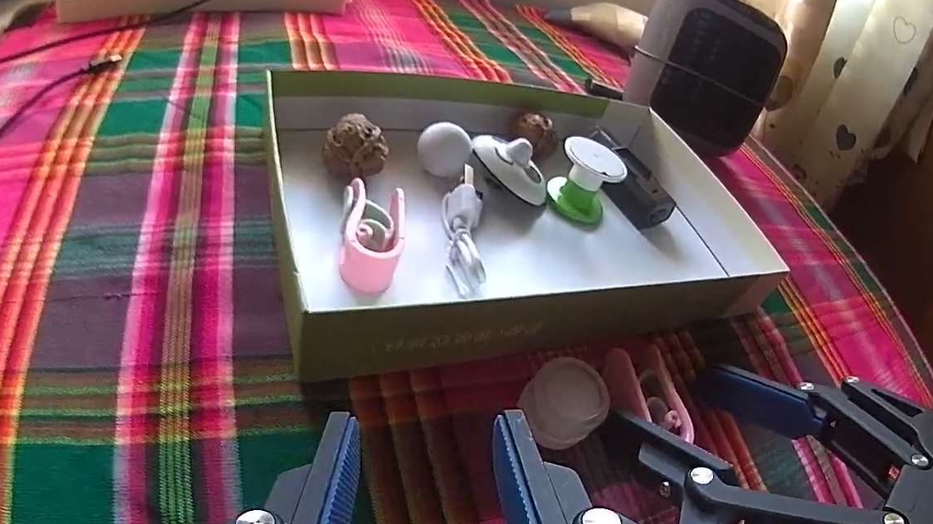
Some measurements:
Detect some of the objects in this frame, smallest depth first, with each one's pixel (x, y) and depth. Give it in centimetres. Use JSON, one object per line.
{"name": "white oval gadget", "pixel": [566, 399], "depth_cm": 15.5}
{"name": "pink plastic clip", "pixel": [372, 236], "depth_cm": 18.9}
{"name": "shallow cardboard box", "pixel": [554, 281], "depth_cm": 21.3}
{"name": "white oval gadget", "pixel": [509, 165], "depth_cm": 22.4}
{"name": "white oval gadget", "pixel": [594, 164], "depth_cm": 22.5}
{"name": "white ball", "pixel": [444, 148], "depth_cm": 22.6}
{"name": "green and white knob", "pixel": [575, 195], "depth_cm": 24.2}
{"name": "black power adapter", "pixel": [643, 201], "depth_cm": 24.9}

